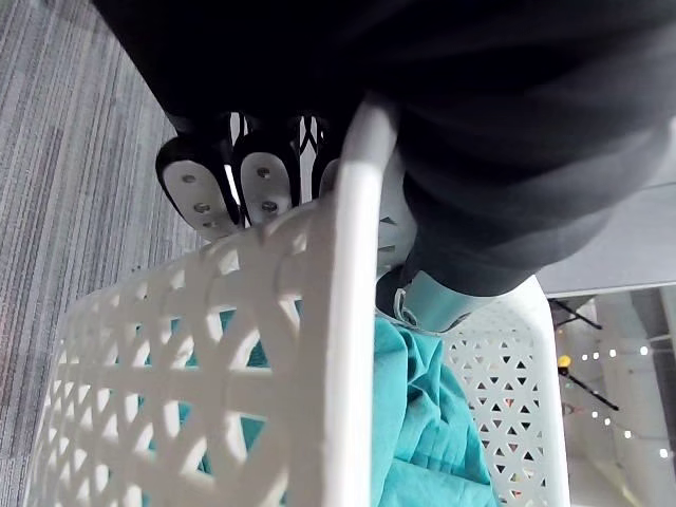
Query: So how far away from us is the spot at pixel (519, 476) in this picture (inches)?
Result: roughly 8.0 in
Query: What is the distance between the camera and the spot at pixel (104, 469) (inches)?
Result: roughly 4.0 in
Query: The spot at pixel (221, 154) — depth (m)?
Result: roughly 0.089 m
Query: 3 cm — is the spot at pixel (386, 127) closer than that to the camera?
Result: no
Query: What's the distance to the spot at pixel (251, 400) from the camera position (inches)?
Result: roughly 2.6 in
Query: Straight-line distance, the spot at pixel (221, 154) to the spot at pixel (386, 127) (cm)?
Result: roughly 5.2 cm
